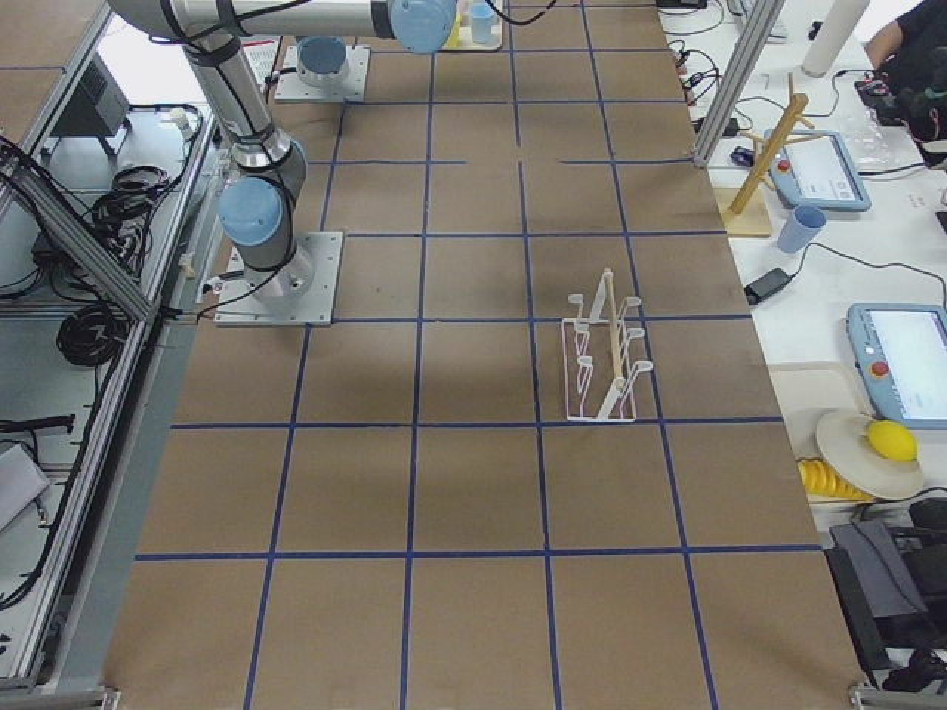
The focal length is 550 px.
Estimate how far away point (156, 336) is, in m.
2.033
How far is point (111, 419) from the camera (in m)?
1.787
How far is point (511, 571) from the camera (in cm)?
93.2
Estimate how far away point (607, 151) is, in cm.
143.9
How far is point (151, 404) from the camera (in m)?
1.969
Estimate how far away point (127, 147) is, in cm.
242.0
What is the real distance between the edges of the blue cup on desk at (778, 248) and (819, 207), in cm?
12.5
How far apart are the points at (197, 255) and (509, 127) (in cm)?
149.3
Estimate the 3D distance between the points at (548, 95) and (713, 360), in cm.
90.8
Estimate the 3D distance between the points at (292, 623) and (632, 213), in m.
1.123
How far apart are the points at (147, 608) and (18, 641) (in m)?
0.941
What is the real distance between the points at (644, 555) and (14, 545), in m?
1.756
